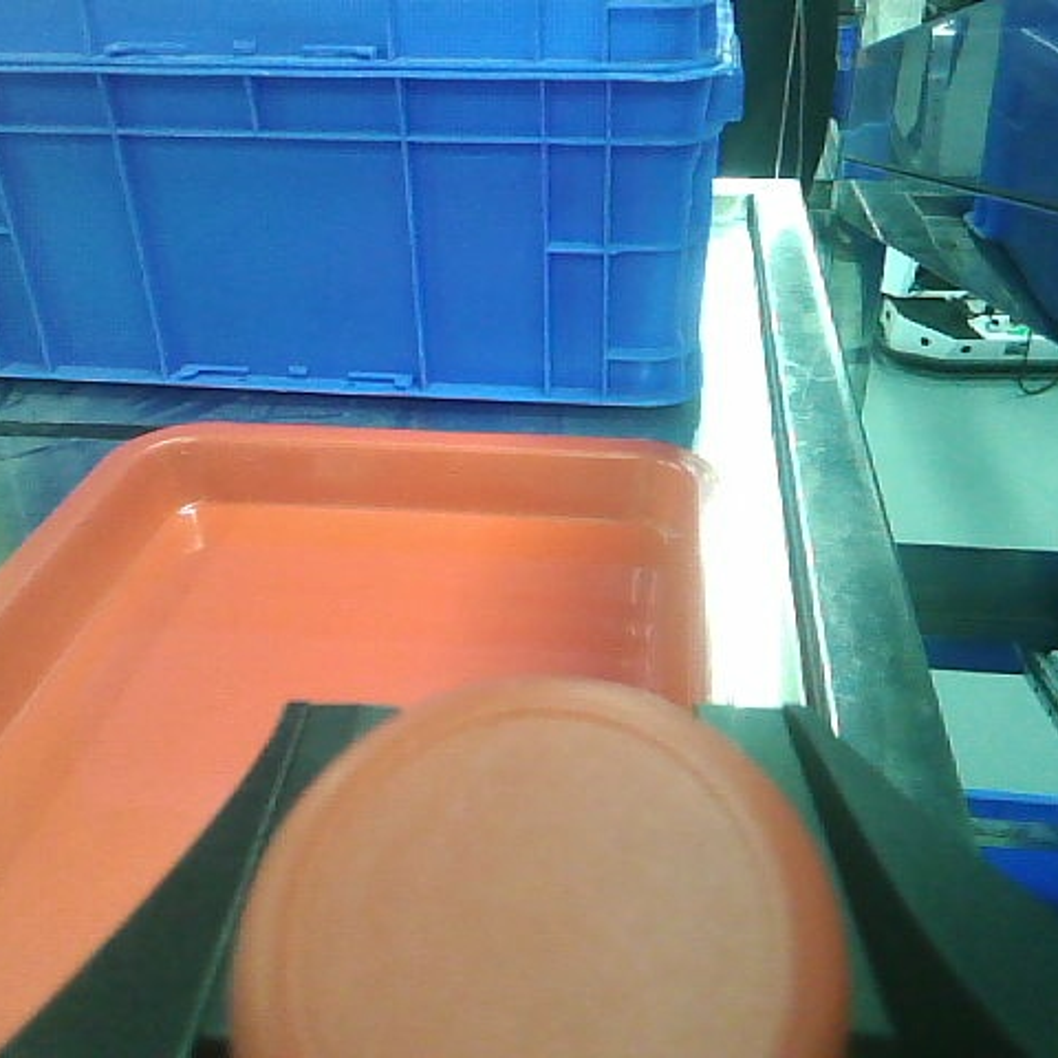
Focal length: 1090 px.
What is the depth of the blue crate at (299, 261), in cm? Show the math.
Actual size: about 16.1 cm
Opposite edges: (292, 64), (305, 388)
Size in pixels = sqrt((305 - 292)^2 + (388 - 64)^2) = 324 px
Depth = focal length * actual size / size in pixels = 1090 * 16.1 / 324 = 54.2 cm
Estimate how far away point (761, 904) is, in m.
0.075
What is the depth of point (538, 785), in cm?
8.2
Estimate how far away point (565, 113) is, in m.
0.478
